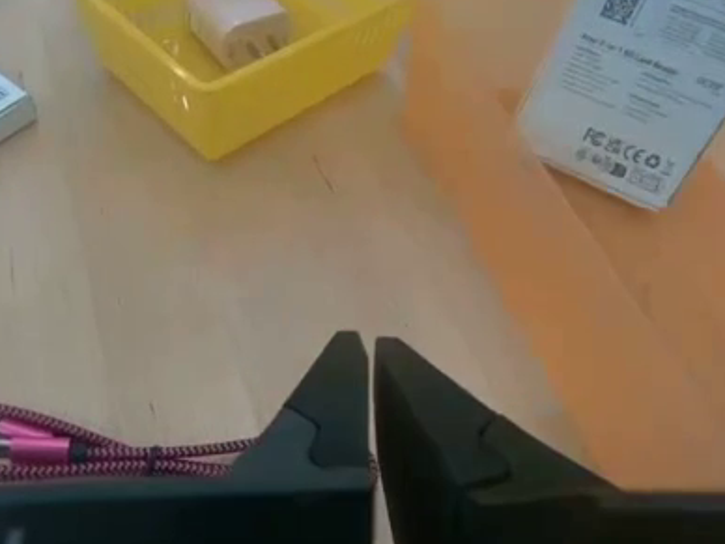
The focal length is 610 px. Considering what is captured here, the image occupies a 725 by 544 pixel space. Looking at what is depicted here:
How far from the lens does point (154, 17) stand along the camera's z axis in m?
0.31

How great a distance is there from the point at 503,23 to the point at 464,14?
27mm

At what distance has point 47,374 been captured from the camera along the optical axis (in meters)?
0.21

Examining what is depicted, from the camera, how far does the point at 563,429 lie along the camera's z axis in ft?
0.79

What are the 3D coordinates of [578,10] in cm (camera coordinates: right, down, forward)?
(9.1, -11.0, 26.2)

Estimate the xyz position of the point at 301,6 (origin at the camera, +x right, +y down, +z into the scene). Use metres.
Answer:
(-0.036, -0.157, 0.357)

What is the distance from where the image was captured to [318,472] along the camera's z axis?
0.06 meters

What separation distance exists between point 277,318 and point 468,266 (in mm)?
92

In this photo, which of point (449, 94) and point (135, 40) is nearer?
point (135, 40)

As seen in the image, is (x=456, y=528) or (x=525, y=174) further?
(x=525, y=174)

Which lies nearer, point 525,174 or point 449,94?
point 525,174

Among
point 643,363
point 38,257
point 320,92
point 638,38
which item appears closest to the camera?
point 643,363

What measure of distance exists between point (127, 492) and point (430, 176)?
0.28 metres

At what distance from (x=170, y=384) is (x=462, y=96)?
0.560ft

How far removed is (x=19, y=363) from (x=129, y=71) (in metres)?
0.14

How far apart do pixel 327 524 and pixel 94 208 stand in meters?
0.25

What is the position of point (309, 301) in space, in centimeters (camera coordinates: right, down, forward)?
(-2.2, 1.2, 24.9)

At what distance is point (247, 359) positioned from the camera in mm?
229

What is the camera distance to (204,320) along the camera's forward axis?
23.5 cm

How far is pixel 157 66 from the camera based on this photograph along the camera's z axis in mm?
241

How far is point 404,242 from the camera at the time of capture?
0.28 meters

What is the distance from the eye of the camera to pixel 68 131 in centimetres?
27.4

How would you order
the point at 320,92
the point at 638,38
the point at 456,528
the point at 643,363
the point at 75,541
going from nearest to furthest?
the point at 75,541
the point at 456,528
the point at 643,363
the point at 638,38
the point at 320,92
